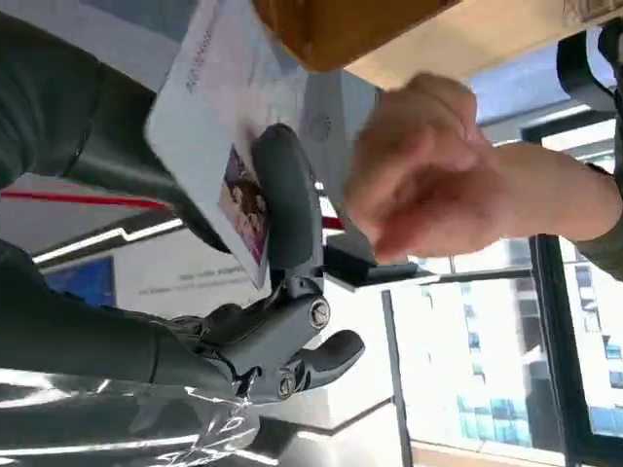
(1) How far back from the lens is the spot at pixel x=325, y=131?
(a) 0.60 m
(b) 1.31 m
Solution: (b) 1.31 m
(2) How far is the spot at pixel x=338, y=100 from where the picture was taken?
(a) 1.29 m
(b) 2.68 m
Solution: (a) 1.29 m
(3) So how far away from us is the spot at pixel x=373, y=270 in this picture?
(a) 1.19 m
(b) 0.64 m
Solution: (a) 1.19 m
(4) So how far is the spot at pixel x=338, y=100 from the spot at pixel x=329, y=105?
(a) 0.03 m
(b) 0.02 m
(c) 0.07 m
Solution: (a) 0.03 m
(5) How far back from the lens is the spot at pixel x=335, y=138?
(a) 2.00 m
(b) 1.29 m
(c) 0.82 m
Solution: (b) 1.29 m
